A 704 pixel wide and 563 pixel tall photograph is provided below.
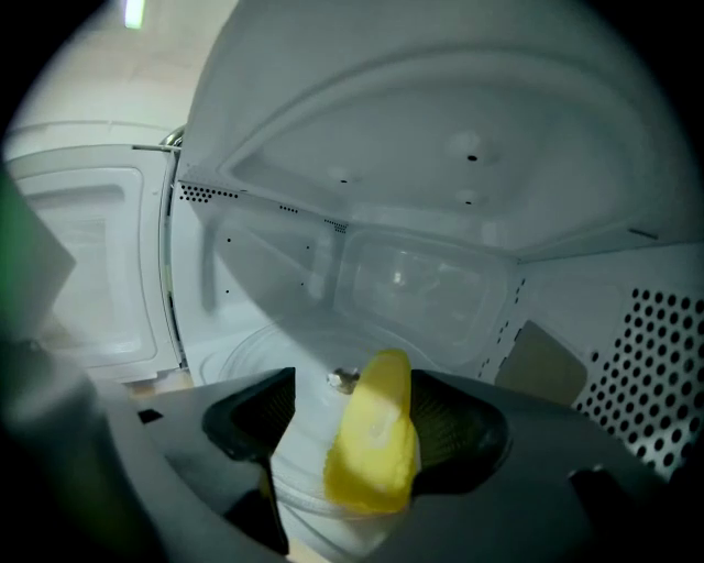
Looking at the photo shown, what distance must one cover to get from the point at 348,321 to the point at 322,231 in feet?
0.526

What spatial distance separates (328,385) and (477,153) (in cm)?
22.3

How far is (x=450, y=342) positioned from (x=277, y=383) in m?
0.230

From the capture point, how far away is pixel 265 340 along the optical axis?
0.642ft

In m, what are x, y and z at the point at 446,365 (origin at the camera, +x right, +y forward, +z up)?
(0.137, 0.209, -0.118)

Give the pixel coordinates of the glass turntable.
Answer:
(254, 352)

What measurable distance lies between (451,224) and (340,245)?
182mm

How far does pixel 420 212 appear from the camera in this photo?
17.8 centimetres

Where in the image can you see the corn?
(374, 451)

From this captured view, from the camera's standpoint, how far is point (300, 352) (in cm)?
20.1

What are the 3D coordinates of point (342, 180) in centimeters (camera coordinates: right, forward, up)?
(-0.9, 14.4, 9.9)

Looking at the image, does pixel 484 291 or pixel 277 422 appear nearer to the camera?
pixel 277 422

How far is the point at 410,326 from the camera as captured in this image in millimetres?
247

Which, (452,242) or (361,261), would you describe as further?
(361,261)

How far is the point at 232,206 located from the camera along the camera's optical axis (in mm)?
140

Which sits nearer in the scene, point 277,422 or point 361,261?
point 277,422

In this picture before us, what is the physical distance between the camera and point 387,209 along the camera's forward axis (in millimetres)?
199

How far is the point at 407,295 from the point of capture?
0.250 metres

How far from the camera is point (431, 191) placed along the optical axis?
0.125 m
